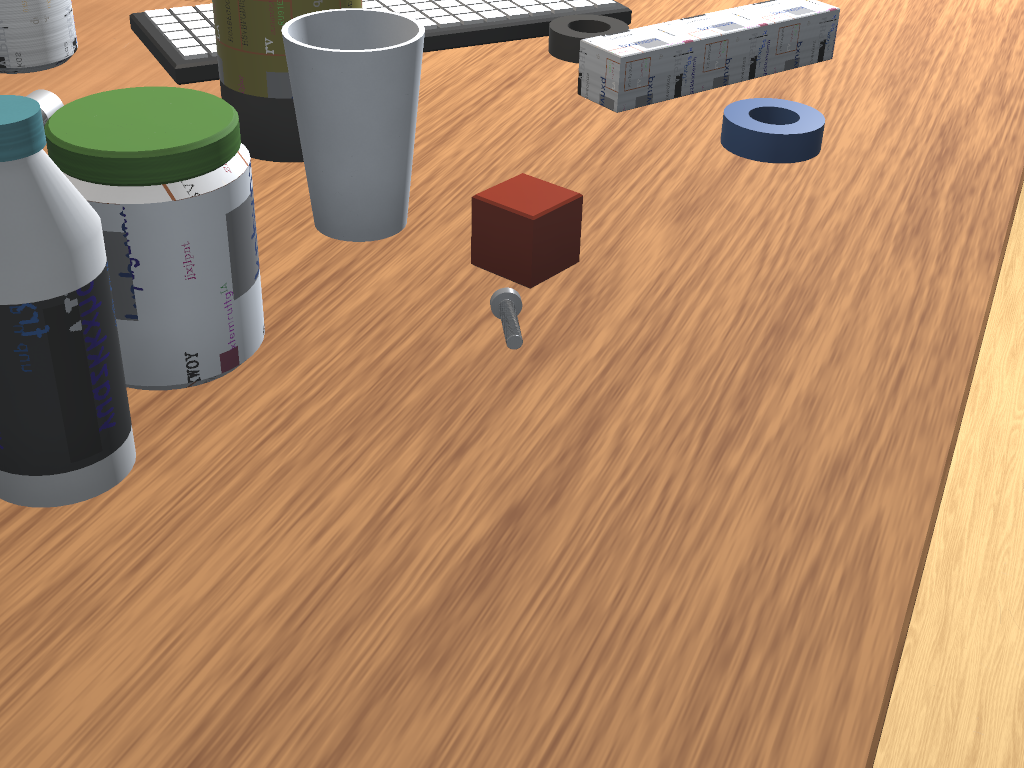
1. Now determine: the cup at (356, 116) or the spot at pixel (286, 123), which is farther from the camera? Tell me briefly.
The spot at pixel (286, 123) is the more distant one.
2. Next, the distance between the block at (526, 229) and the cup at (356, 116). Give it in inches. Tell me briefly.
Somewhere around 4.1 inches.
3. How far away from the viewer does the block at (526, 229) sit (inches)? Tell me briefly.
25.7 inches or so.
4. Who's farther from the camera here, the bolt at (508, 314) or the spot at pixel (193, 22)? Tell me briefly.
The spot at pixel (193, 22) is further.
